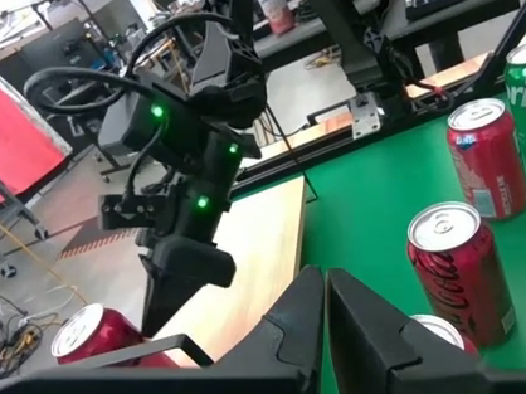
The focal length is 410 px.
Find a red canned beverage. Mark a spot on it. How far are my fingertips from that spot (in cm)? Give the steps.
Where the fingertips would meet: pixel (324, 284), depth ≈ 11.0 cm
Red canned beverage: pixel (486, 154), depth ≈ 39.9 cm
Forward = object depth - fingertip depth = 39.9 - 11.0 = 28.9 cm
Right of the fingertips ≈ 18.6 cm
Down from the fingertips ≈ -7.7 cm
Total distance = √(forward² + right² + down²) = √(28.9² + 18.6² + (-7.7)²) = 35.2 cm
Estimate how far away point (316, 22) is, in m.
1.031
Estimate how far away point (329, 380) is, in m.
0.400
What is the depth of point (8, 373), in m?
2.435
